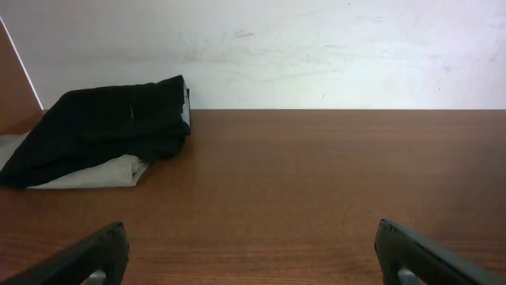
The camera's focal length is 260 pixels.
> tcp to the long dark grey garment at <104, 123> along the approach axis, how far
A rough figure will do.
13 inches
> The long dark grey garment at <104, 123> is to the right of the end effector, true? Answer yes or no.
No
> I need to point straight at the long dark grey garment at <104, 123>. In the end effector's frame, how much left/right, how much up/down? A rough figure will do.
10 inches left, 4 inches down
